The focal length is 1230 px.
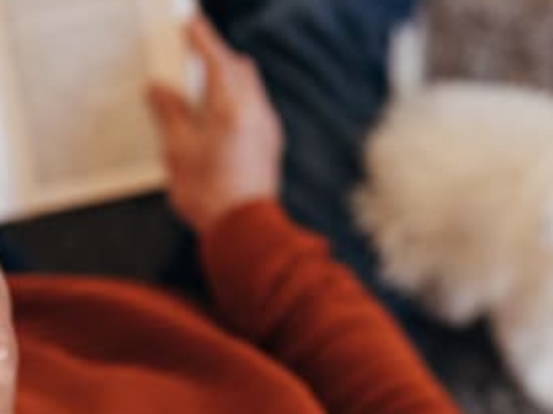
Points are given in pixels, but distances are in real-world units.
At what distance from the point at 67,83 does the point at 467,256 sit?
0.38 m

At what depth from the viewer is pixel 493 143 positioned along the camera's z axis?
1074 mm

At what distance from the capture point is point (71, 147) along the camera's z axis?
1091mm

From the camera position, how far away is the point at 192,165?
3.28 ft

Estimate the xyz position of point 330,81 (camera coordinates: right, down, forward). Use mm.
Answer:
(48, -110, 1087)

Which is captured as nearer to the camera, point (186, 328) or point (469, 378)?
point (186, 328)

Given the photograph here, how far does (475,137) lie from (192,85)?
25cm

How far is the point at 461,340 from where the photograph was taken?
45.9 inches

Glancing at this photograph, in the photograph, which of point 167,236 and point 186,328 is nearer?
point 186,328

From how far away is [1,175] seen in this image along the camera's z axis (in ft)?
3.51

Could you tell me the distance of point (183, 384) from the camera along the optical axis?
0.83m

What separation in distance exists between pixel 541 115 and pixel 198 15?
315 mm

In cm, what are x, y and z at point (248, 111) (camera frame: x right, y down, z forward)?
(-2, -8, 99)

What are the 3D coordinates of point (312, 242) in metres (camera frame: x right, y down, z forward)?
(0.03, 0.03, 0.91)

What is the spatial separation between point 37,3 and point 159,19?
4.2 inches

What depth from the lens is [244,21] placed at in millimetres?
1105

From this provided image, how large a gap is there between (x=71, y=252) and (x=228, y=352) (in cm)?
36

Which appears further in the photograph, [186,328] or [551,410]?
[551,410]

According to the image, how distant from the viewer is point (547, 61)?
1.24 meters

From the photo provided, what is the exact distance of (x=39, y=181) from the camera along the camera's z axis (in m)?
1.09

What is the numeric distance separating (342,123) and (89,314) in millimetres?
324
